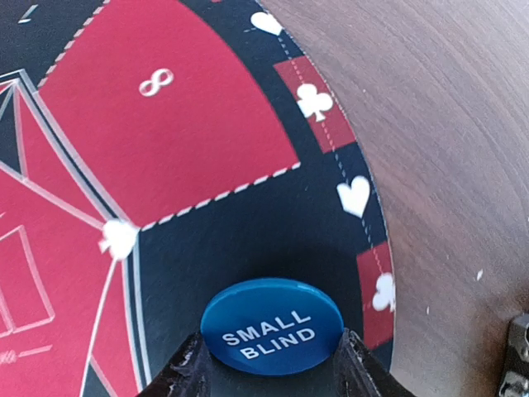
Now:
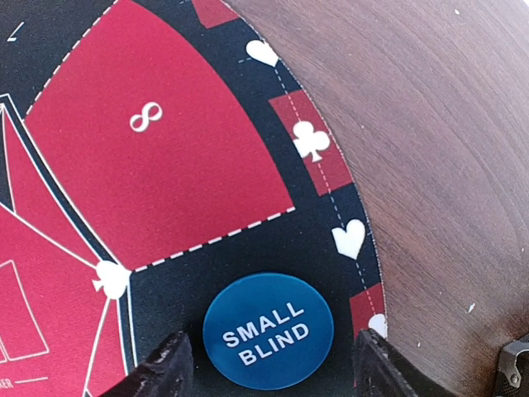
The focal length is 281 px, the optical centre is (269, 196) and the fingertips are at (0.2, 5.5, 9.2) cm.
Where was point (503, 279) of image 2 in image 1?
[510, 248]
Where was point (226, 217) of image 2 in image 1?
[233, 173]
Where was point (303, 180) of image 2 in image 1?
[308, 138]
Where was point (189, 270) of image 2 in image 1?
[196, 227]
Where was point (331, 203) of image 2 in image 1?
[336, 160]
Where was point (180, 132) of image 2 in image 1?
[189, 95]
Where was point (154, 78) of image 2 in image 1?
[164, 48]
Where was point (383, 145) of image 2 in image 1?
[384, 108]
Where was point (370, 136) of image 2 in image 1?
[372, 99]
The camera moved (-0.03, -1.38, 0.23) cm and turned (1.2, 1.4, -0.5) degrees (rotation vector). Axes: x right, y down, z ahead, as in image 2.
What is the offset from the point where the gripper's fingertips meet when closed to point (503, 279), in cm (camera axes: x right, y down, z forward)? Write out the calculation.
In image 1: (510, 248)
Lens distortion: too large to triangulate
Depth ≈ 11.4 cm
Right of the camera ≈ 13.1 cm
Down from the camera ≈ 4.7 cm
From the fingertips = (right, down, depth) - fingertips = (13.1, 4.7, 11.4) - (0.2, 5.5, 9.2) = (12.9, -0.8, 2.2) cm
If I closed now, would that point be between the fingertips? no
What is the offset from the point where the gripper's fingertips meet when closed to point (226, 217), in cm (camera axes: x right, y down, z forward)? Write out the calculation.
In image 1: (233, 173)
Lens distortion: small
With the camera's turn undone = (233, 173) rotated by (-1.2, -1.4, 0.5) degrees = (226, 179)
Parallax in y = 179 - 217 = -38 px
Pixels from centre = 179 - 196 = -17 px
Depth = (focal length * move down - pixels from centre * move ahead) / parallax = (281 * (-1.38) - (-17) * 0.23) / (-38) = (-387.78 - (-3.91)) / (-38) = -383.87 / (-38) = 10.1 cm
Right of the camera = (x - centre x) * depth / focal length = (226 - 269) * 10.1 / 281 = -1.5 cm
Down from the camera = (y - centre y) * depth / focal length = (217 - 196) * 10.1 / 281 = 0.8 cm
From the fingertips = (right, down, depth) - fingertips = (-1.5, 0.8, 10.1) - (0.2, 5.5, 9.2) = (-1.7, -4.7, 0.9) cm
If I closed now, would that point be between the fingertips? no
